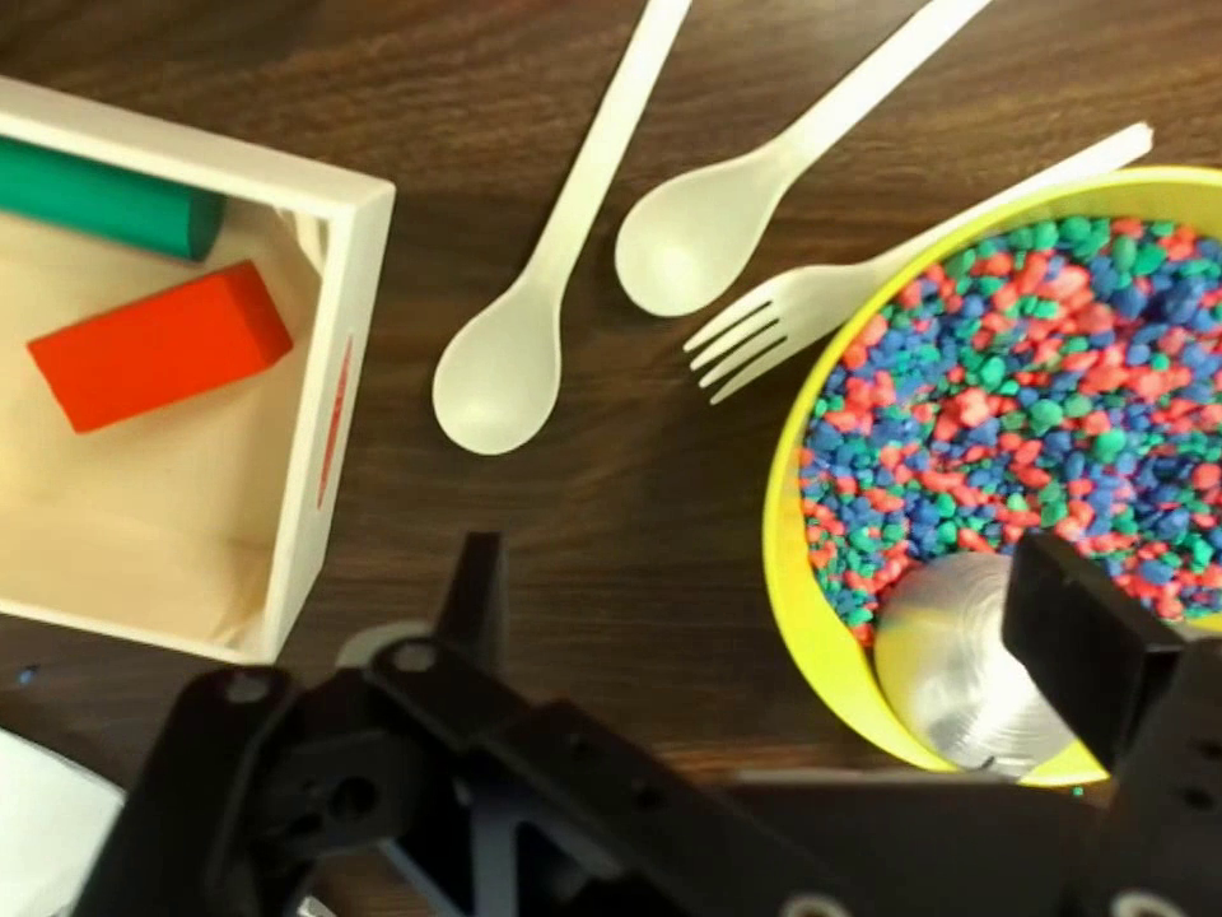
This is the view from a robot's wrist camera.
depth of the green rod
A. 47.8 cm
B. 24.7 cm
B
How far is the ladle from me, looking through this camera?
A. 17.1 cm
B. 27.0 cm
B
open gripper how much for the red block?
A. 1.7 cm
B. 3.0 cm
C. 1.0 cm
B
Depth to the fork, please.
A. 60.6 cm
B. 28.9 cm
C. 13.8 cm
B
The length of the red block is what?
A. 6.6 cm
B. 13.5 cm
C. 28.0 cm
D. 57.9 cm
A
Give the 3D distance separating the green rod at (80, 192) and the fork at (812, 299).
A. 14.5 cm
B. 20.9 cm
B
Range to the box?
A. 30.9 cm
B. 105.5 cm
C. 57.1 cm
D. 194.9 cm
A
